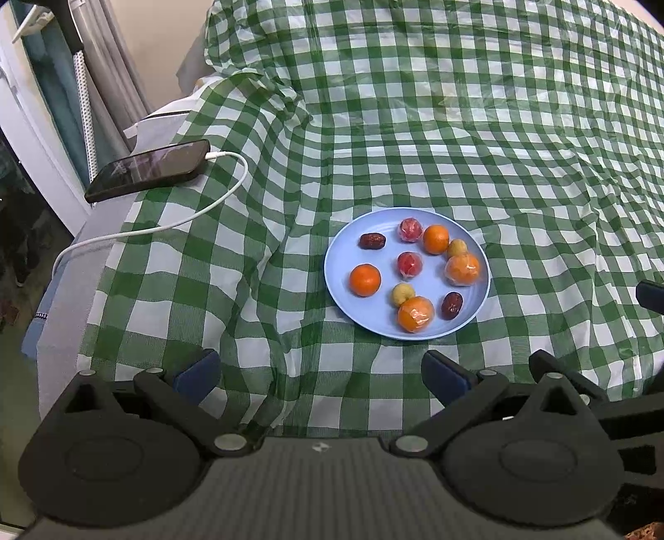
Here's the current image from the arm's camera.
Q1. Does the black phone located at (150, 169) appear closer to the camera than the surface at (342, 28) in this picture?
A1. yes

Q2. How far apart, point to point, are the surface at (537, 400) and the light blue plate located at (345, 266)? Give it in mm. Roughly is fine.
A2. It comes to 319 mm.

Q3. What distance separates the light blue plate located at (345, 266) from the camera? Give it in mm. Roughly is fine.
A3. It's 381 mm away.

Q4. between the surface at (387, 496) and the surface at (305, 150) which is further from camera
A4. The surface at (305, 150) is deeper.

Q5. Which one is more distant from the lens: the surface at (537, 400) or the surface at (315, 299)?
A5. It's the surface at (315, 299).

